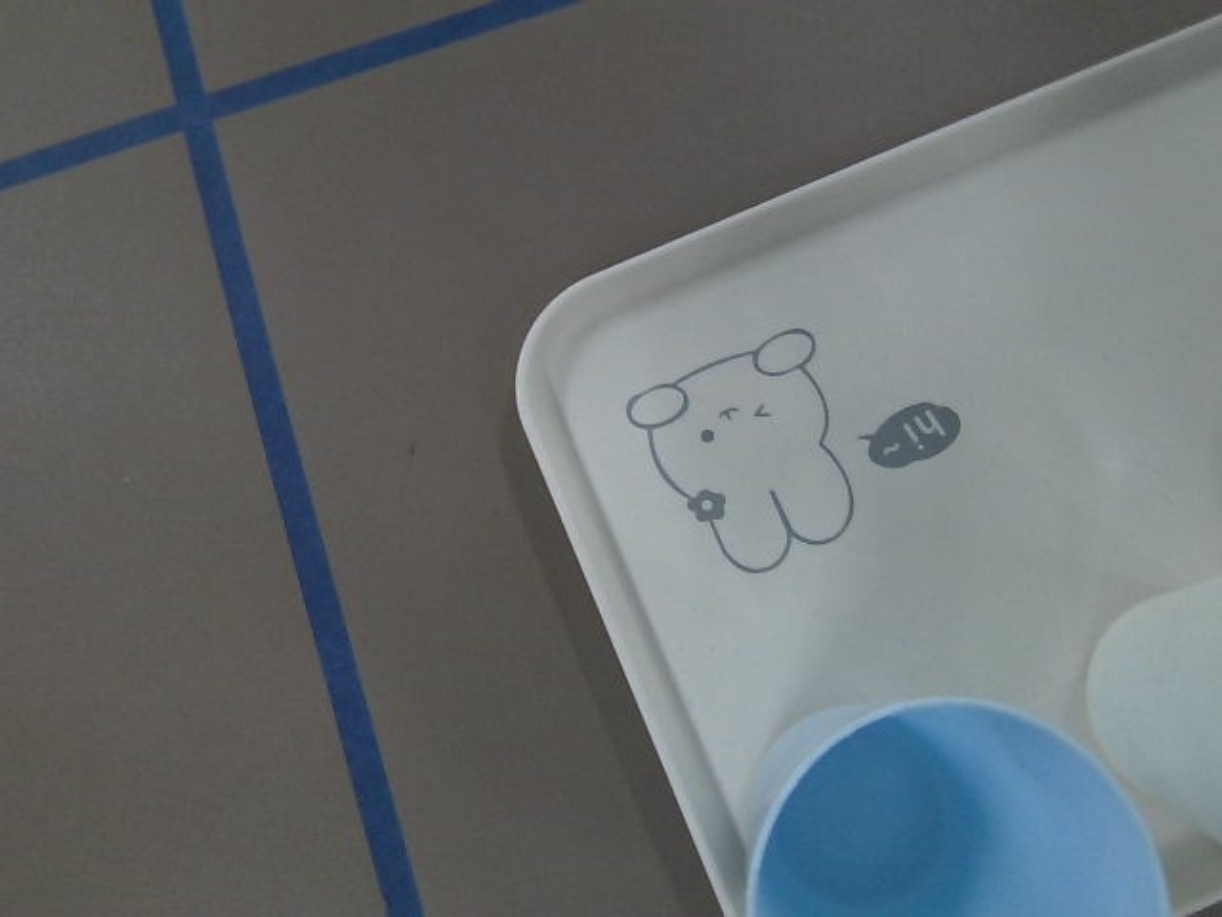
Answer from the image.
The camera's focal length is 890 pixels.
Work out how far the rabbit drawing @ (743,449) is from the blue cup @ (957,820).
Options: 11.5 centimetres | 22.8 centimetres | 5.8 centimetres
11.5 centimetres
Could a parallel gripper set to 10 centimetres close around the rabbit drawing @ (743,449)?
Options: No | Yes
Yes
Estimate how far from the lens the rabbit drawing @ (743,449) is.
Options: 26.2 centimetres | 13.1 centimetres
26.2 centimetres
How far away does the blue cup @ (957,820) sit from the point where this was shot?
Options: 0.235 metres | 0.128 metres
0.235 metres
